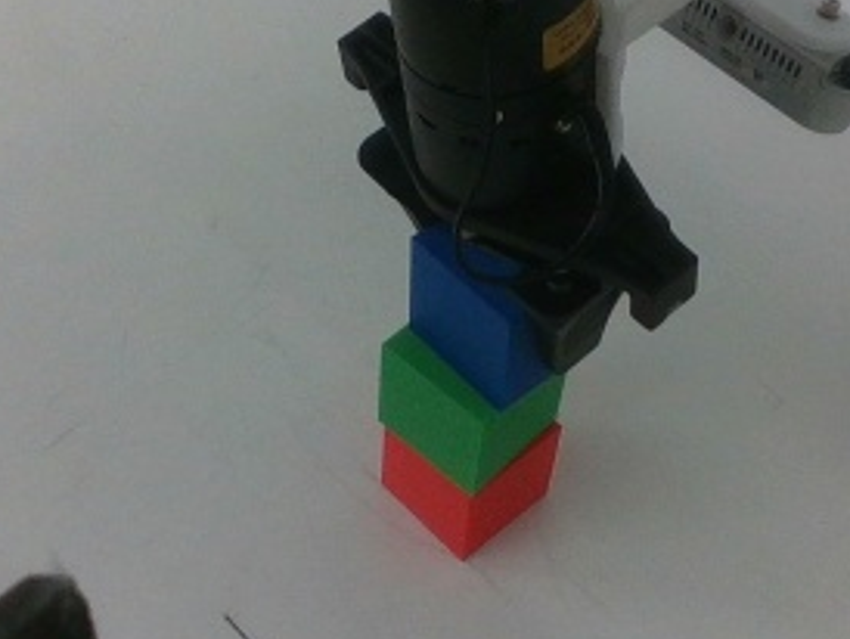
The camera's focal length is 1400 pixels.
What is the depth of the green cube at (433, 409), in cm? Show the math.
Actual span ≈ 6.0 cm
Edges: (379, 392), (533, 441)
Apparent span = √((533 - 379)² + (441 - 392)²) = 162 px
Depth = focal length · actual span / apparent span = 1400 · 6.0 / 162 = 51.9 cm
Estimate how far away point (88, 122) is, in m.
0.682
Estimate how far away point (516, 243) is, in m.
0.393
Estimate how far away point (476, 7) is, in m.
0.308
